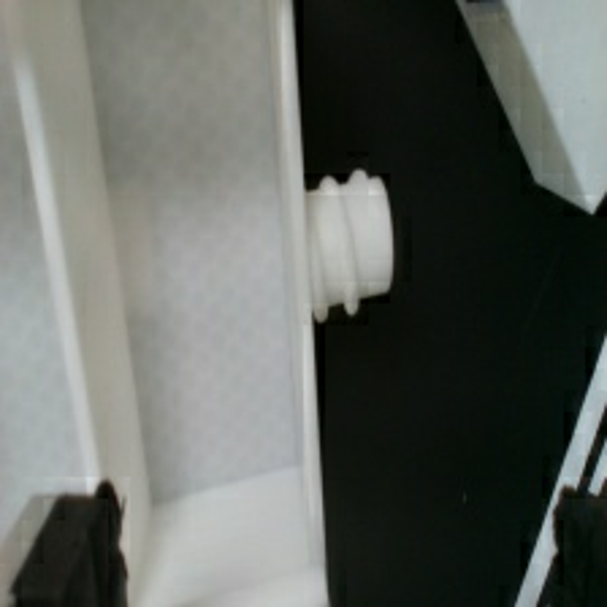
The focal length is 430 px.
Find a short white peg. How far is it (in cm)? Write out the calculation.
Location: (348, 250)
Edge pixels: (310, 245), (391, 245)
Size in pixels = 391 - 310 = 81 px
Physical size ≈ 2.4 cm
Depth = focal length * physical size / size in pixels = 430 * 2.4 / 81 = 12.7 cm
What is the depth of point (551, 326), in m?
0.182
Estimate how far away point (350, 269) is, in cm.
12.4
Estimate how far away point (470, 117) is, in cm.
16.1
